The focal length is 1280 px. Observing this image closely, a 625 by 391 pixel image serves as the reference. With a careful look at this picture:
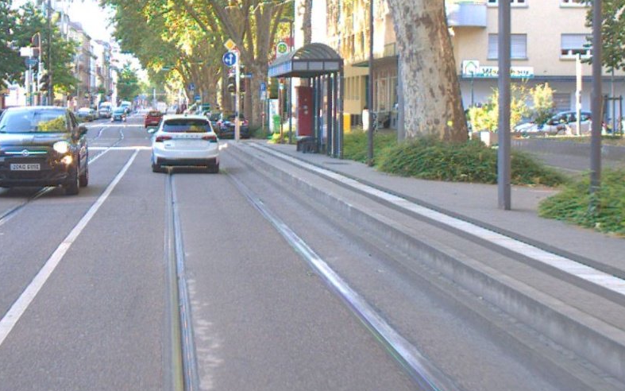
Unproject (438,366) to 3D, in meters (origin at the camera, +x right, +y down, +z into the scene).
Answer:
(0.77, 1.00, 8.11)

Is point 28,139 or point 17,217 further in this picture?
point 28,139

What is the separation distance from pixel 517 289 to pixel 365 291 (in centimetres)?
227

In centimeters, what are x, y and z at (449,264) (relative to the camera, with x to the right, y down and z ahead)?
(117, 56, 1132)

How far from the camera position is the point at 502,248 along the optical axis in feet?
37.8

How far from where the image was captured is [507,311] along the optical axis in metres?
9.22

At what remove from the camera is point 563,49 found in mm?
76958

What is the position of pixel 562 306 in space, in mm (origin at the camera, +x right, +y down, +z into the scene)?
(1533, 646, 8140)

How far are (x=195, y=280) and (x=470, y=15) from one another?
198 feet

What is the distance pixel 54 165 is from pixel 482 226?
11.4 meters

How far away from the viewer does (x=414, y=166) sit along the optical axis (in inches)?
982

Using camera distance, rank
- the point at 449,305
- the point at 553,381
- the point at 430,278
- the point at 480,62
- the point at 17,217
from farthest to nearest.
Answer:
1. the point at 480,62
2. the point at 17,217
3. the point at 430,278
4. the point at 449,305
5. the point at 553,381

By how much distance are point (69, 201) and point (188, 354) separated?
541 inches

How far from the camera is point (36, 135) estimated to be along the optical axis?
23.4 meters

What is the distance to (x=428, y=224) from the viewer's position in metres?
13.8

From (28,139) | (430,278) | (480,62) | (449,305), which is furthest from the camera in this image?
(480,62)

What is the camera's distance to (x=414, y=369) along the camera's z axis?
793 cm

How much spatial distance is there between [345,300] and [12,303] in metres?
2.74

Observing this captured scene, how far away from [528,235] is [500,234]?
26cm

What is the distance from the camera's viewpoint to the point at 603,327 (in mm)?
7320

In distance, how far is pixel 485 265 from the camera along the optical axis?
10249 mm

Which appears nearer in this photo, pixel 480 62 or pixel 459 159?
pixel 459 159

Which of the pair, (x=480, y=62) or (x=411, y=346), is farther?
(x=480, y=62)
